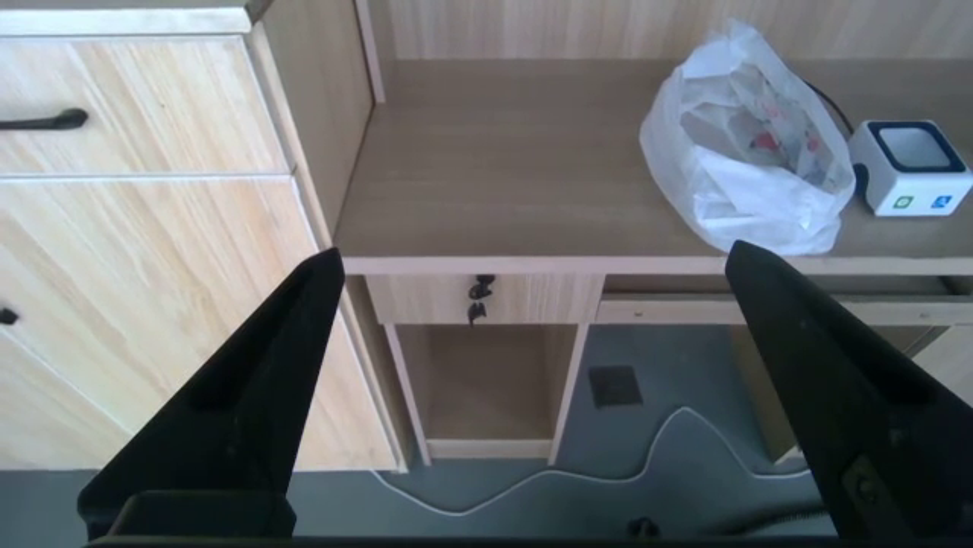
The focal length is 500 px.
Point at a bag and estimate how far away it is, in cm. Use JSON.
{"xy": [747, 137], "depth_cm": 69.2}
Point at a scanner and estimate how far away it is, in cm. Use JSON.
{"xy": [912, 165], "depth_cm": 57.8}
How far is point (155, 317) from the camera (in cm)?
62.2
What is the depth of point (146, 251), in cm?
53.8
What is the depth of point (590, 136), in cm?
69.2
